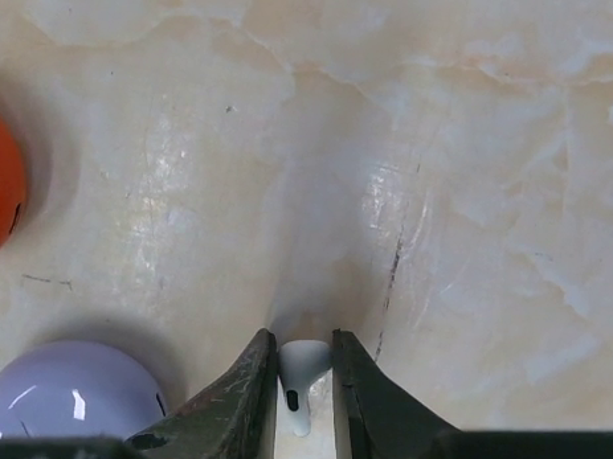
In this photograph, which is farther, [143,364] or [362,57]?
[143,364]

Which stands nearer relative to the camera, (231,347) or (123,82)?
(123,82)

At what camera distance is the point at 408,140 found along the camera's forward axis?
0.135 meters

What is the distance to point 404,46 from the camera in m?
0.128

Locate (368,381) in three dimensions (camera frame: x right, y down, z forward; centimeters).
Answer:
(1.2, 3.0, 10.0)

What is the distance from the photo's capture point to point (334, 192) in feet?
0.453

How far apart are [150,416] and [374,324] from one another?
0.219ft

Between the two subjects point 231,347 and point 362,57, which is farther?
point 231,347

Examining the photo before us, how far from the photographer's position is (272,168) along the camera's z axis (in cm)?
13.6

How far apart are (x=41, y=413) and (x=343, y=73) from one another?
116 millimetres

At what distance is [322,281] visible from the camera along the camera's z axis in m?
0.145

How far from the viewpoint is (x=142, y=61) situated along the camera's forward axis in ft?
0.421

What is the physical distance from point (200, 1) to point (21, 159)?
59 mm

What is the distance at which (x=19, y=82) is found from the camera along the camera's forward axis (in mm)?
129

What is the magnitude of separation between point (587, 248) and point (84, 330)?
0.145 metres

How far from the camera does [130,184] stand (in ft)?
0.447

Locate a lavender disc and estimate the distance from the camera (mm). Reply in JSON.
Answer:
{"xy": [65, 390], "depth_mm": 131}

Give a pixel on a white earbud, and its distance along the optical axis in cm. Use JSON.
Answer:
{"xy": [303, 377], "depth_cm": 14.9}

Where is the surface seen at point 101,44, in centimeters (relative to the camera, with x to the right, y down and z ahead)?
(-4.8, -4.4, 12.7)
